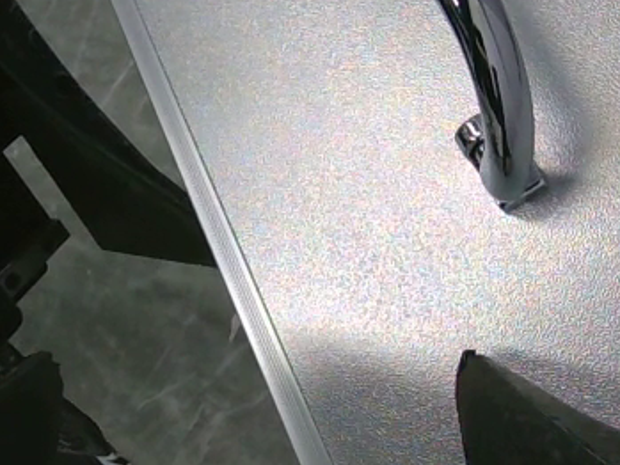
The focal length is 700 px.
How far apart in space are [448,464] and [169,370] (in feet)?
0.908

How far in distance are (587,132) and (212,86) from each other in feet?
0.342

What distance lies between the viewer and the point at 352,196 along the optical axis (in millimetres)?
177

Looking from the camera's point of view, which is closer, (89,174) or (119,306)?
(89,174)

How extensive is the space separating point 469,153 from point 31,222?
0.169 meters

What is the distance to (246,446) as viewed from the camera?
36.9 centimetres

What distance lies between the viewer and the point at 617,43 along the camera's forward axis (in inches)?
5.98

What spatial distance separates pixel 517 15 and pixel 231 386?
0.270 m

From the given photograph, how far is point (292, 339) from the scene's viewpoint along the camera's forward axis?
17.8 centimetres

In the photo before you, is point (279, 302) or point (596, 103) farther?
point (279, 302)

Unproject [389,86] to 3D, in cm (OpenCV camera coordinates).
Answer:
(2.0, -3.6, 17.7)

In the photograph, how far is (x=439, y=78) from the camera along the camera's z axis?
17.1 centimetres

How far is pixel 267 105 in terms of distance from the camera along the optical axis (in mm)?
194

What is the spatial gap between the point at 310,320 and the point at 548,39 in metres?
0.085

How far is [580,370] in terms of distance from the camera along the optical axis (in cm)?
14.3

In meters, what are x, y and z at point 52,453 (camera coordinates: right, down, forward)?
(-0.053, 0.045, 0.138)

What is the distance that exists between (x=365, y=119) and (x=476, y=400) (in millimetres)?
78

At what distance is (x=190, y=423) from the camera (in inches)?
15.36

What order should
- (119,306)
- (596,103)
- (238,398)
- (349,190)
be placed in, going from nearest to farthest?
(596,103), (349,190), (238,398), (119,306)

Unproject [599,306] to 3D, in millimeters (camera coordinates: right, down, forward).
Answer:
(59, 15, 144)

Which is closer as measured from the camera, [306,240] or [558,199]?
[558,199]

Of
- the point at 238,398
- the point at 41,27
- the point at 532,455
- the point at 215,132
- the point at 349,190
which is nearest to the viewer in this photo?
the point at 532,455

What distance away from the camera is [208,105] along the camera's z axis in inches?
8.06
